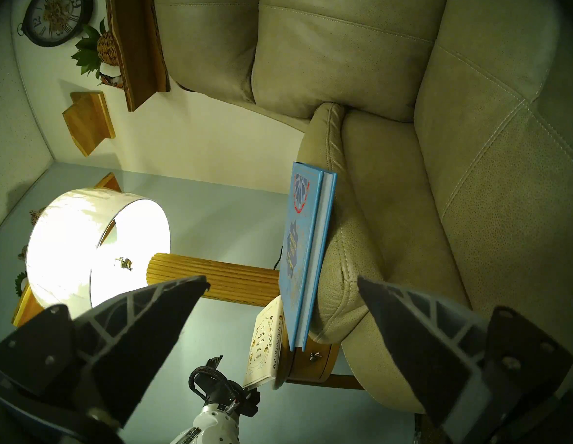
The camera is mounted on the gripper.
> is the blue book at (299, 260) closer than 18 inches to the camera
yes
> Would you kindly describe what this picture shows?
A sideways view of a living room shows a blue book on the arm of a tan sofa, with a lit lamp and a small wooden table beside it, and dark gripper fingers at the edges.
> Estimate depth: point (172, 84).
roughly 42.1 inches
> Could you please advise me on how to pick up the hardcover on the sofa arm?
Grip it firmly across its thickness.
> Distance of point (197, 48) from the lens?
roughly 19.4 inches
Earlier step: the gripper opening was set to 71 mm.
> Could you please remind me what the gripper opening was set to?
It was set to 71 mm.
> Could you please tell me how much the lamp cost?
I'm sorry, but the photo can't show what the lamp cost.
